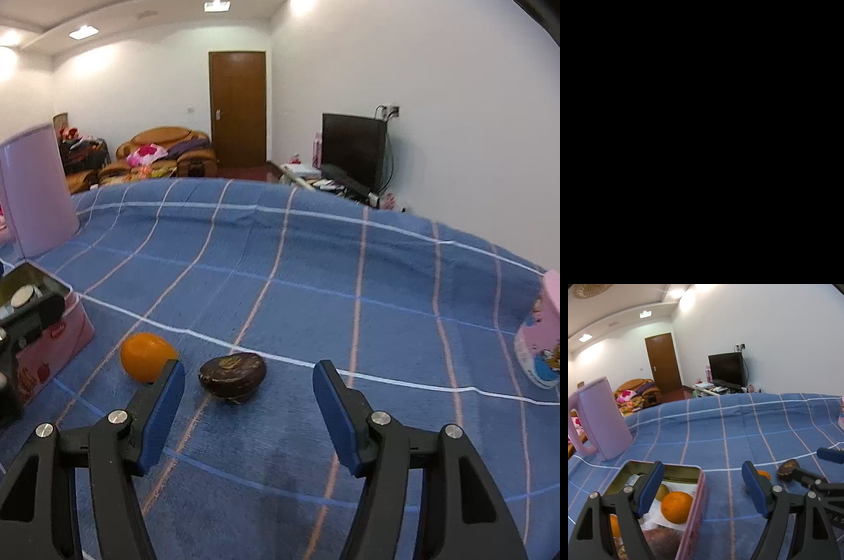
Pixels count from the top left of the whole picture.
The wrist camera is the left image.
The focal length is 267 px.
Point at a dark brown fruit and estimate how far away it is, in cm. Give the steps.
Pixel: (233, 374)
Edges: (201, 386), (267, 371)
Size in the image = √((267 - 201)² + (386 - 371)²) = 68 px
Real size ≈ 4.1 cm
Depth = focal length · real size / size in the image = 267 · 4.1 / 68 = 16.1 cm
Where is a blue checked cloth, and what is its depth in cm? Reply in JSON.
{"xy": [331, 279], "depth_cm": 25.8}
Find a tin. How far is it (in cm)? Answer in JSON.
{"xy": [63, 339], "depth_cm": 17.4}
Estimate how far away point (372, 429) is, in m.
0.07
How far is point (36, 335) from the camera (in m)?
0.10
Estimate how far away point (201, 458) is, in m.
0.13
